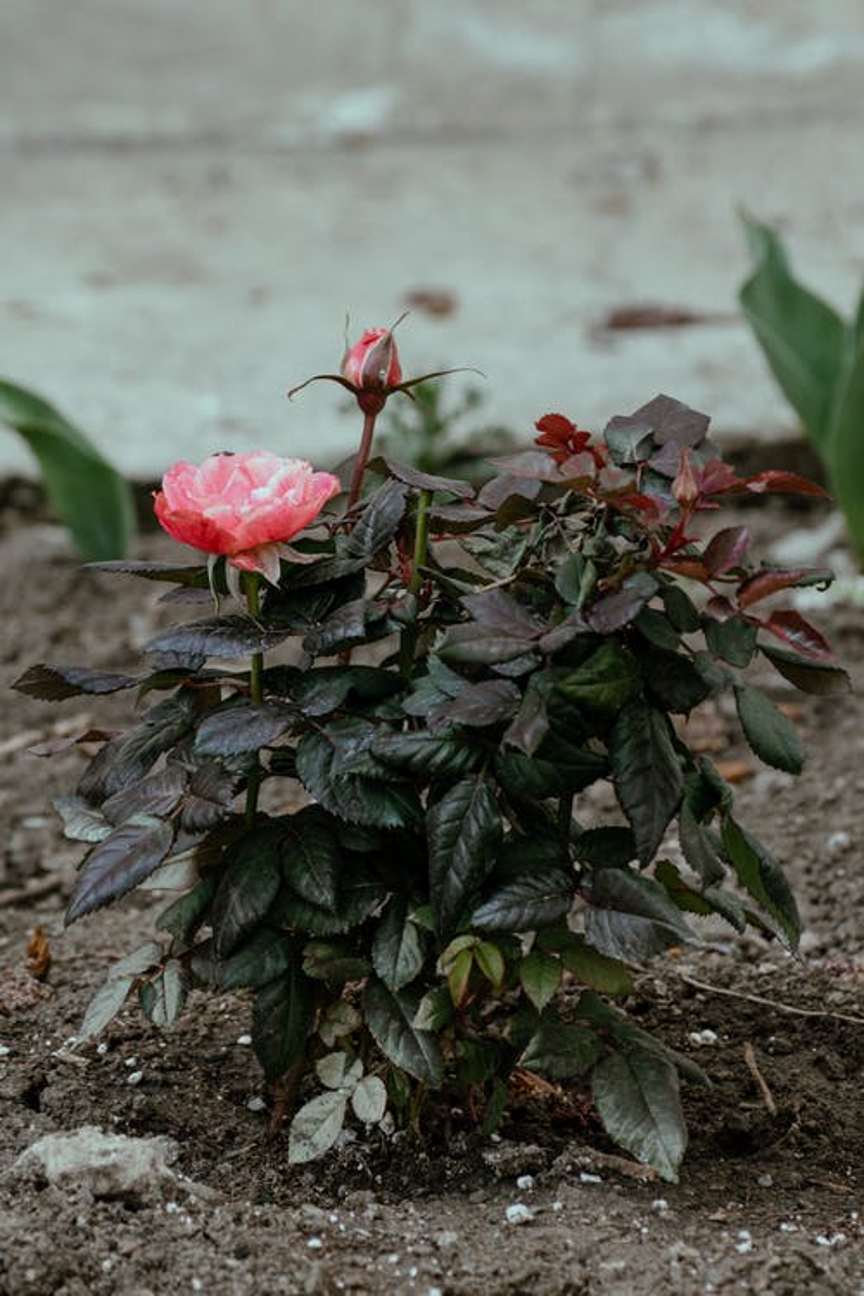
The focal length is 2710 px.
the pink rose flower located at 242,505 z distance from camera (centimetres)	84.5
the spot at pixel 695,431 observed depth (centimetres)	88.3
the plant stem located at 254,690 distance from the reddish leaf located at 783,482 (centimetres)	18.3
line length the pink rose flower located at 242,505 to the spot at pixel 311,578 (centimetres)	5.0
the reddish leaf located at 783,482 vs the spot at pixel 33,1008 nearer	reddish leaf located at 783,482
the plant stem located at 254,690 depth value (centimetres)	88.3
